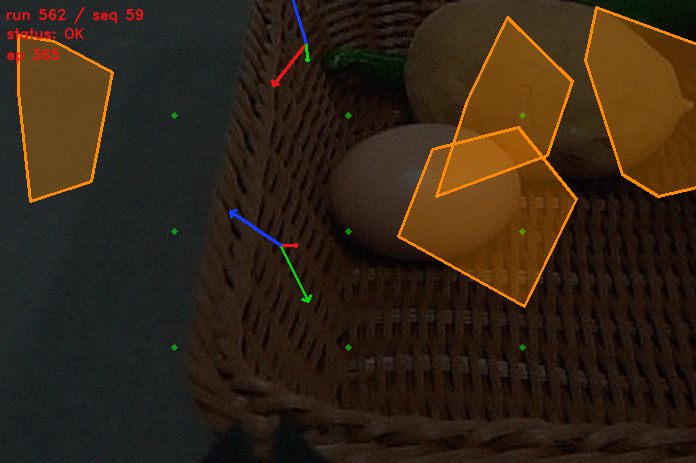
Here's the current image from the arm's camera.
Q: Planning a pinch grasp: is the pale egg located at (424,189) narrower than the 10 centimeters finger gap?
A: yes
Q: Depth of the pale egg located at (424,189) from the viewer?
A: 30.3 centimeters
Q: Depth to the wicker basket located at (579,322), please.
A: 30.0 centimeters
